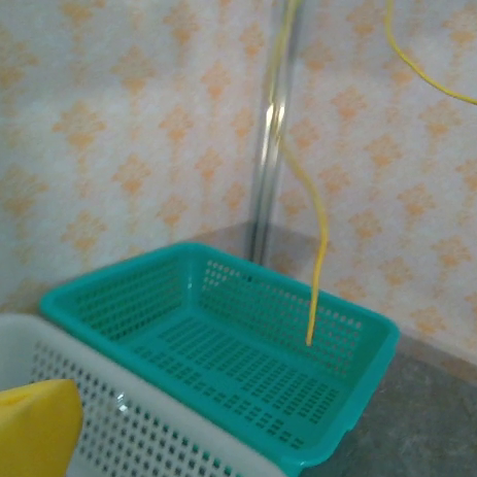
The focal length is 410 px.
In the photo, the white slotted plastic basket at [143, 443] is found to the left of the gripper.
In the gripper's camera frame, the direction toward the white slotted plastic basket is down.
